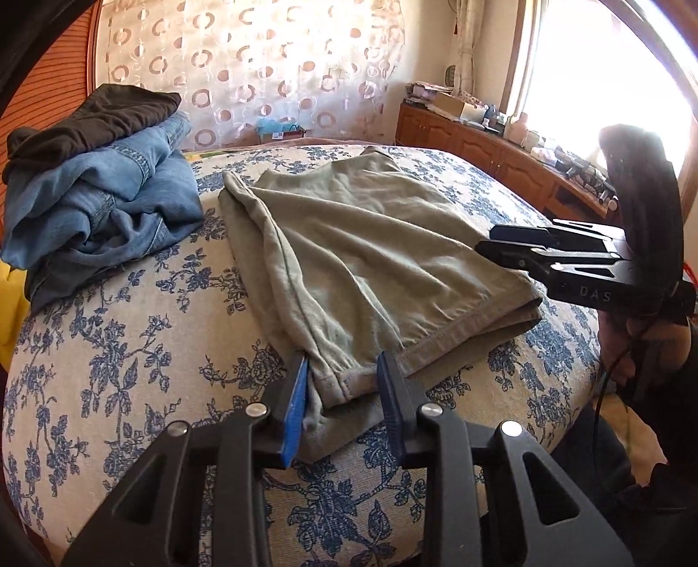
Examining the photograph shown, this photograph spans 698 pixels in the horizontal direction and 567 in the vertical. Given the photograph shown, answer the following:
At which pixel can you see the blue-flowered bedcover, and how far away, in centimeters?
(131, 348), 12.0 centimeters

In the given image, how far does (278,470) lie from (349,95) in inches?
87.82

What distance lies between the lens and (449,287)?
15.5cm

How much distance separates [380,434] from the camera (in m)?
0.11

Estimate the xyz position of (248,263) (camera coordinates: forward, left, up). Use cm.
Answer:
(17.4, 6.8, 1.8)

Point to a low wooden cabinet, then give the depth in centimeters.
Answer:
(479,153), 133.4 centimeters

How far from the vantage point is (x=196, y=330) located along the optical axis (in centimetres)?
13.8

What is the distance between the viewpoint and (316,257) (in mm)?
168

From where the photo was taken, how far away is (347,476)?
0.315 ft

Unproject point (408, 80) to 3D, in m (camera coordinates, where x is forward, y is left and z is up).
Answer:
(1.693, -0.505, 1.747)

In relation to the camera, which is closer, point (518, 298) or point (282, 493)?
point (282, 493)

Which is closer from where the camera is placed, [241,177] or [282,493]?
[282,493]

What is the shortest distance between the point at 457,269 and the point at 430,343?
2.29 inches

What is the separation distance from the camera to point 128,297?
145mm

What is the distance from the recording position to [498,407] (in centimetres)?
12.3

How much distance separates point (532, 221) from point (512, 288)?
25.4cm

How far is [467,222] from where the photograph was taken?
20.3 cm

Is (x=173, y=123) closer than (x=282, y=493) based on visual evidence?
No

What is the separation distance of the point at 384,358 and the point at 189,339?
0.356 ft
